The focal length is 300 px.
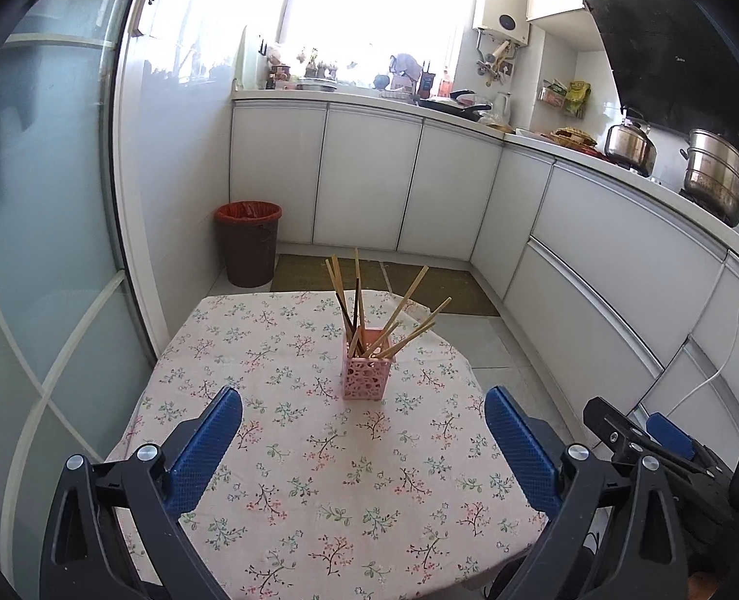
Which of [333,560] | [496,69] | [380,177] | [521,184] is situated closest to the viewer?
[333,560]

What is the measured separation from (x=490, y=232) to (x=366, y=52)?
51.27 inches

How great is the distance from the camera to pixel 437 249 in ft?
4.816

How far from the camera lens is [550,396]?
89.2cm

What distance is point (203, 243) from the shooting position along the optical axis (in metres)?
0.968

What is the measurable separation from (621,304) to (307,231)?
1.261 metres

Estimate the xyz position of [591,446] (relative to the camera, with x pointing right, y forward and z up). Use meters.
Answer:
(0.652, 0.617, -0.420)

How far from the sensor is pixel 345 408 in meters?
0.468

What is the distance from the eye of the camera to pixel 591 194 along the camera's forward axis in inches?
27.38

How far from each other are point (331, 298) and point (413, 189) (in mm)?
810

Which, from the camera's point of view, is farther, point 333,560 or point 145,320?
point 145,320

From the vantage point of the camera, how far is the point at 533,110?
49.04 inches

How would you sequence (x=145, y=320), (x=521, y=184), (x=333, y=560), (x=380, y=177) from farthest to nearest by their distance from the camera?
(x=380, y=177) → (x=521, y=184) → (x=145, y=320) → (x=333, y=560)

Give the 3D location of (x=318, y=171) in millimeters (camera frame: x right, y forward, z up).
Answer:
(-214, 1180, 544)

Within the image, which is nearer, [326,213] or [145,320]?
[145,320]

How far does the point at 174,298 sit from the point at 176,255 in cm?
12.8

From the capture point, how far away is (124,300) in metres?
0.381

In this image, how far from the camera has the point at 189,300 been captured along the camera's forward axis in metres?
0.892

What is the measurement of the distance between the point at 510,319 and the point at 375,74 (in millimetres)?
1556

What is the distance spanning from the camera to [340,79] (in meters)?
1.416

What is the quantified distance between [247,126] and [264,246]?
53.0cm

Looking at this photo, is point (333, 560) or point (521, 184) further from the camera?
point (521, 184)

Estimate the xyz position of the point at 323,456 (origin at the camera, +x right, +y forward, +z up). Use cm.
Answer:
(-6.6, 38.7, -22.5)
